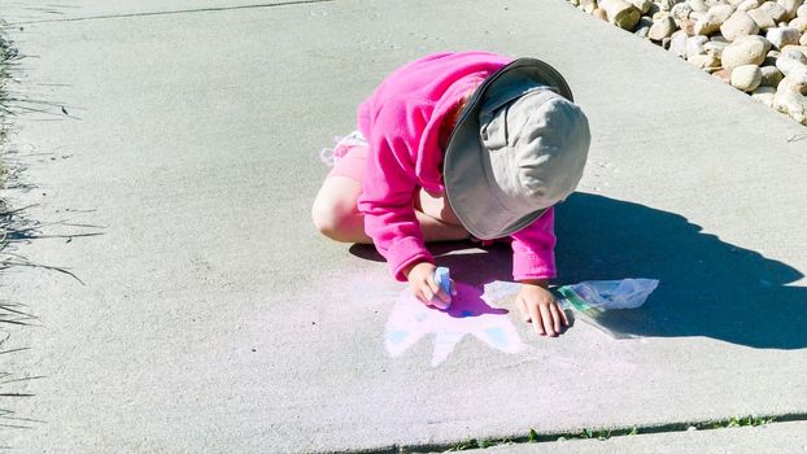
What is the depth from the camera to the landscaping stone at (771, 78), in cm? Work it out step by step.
Opposite edges: (761, 77), (783, 77)
Actual span across the line of sight ≈ 9.7 cm
Span in the image = 783 − 761 = 22 px
Focal length ≈ 1010 px
Distance from the camera = focal length × actual span ÷ span in the image = 1010 × 9.7 ÷ 22 = 445.3 cm
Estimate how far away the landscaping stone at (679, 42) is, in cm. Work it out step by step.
Opposite edges: (680, 30), (676, 56)
Actual span across the line of sight ≈ 12.3 cm
Span in the image = √((680 − 676)² + (56 − 30)²) = 26 px
Distance from the camera = focal length × actual span ÷ span in the image = 1010 × 12.3 ÷ 26 = 477.8 cm
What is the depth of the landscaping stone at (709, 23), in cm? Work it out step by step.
Opposite edges: (693, 24), (721, 24)
Actual span across the line of sight ≈ 12.9 cm
Span in the image = 721 − 693 = 28 px
Distance from the camera = focal length × actual span ÷ span in the image = 1010 × 12.9 ÷ 28 = 465.3 cm
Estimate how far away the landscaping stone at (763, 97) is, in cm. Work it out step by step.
Opposite edges: (751, 94), (773, 100)
Actual span across the line of sight ≈ 9.5 cm
Span in the image = √((773 − 751)² + (100 − 94)²) = 23 px
Distance from the camera = focal length × actual span ÷ span in the image = 1010 × 9.5 ÷ 23 = 417.2 cm
